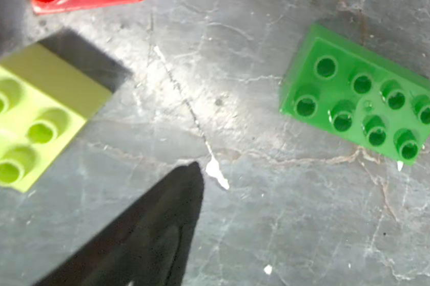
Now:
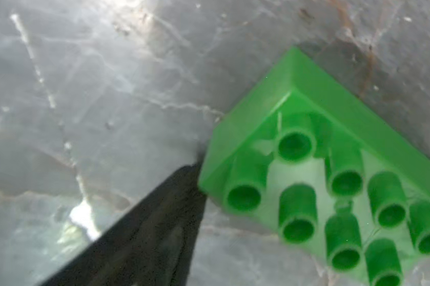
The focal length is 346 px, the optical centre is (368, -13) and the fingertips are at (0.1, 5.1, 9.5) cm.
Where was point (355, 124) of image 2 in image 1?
[361, 53]
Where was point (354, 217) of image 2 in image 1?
[377, 115]
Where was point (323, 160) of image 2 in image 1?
[346, 76]
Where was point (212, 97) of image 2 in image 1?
[273, 68]
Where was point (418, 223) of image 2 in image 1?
[417, 106]
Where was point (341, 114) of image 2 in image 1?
[351, 48]
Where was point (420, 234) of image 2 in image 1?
[419, 110]
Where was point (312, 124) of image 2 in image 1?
[333, 53]
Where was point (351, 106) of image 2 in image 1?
[358, 48]
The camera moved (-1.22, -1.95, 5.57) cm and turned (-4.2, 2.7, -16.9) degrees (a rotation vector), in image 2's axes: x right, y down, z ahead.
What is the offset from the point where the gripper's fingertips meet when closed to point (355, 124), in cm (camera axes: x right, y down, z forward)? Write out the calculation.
In image 1: (361, 53)
Lens distortion: small
Corrected for the turn = (361, 53) rotated by (4.2, -2.7, 16.9) degrees = (330, 20)
Shift in y = 20 - 124 = -104 px
Pixels from centre = 20 - (-13) = 33 px
Depth = (focal length · move down - pixels from centre · move ahead) / shift = (346 · (-1.95) - 33 · 5.57) / (-104) = (-674.7 - 183.81) / (-104) = -858.51 / (-104) = 8.3 cm
Right of the camera ≈ -0.3 cm
Down from the camera ≈ 3.1 cm
Offset = (right, down, depth) - fingertips = (-0.3, 3.1, 8.3) - (0.1, 5.1, 9.5) = (-0.4, -2.0, -1.2) cm
Between the fingers? no
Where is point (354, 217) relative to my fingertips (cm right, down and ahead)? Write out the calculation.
In image 1: (377, 115)
Lens distortion: small
Corrected for the turn = (377, 115) rotated by (4.2, -2.7, 16.9) degrees = (328, 82)
Shift in y = 82 - 217 = -135 px
Pixels from centre = 82 - (-13) = 95 px
Depth = (focal length · move down - pixels from centre · move ahead) / shift = (346 · (-1.95) - 95 · 5.57) / (-135) = (-674.7 - 529.15) / (-135) = -1203.85 / (-135) = 8.9 cm
Right of the camera ≈ -0.3 cm
Down from the camera ≈ 5.5 cm
Offset = (right, down, depth) - fingertips = (-0.3, 5.5, 8.9) - (0.1, 5.1, 9.5) = (-0.4, 0.4, -0.6) cm
Between the fingers? yes
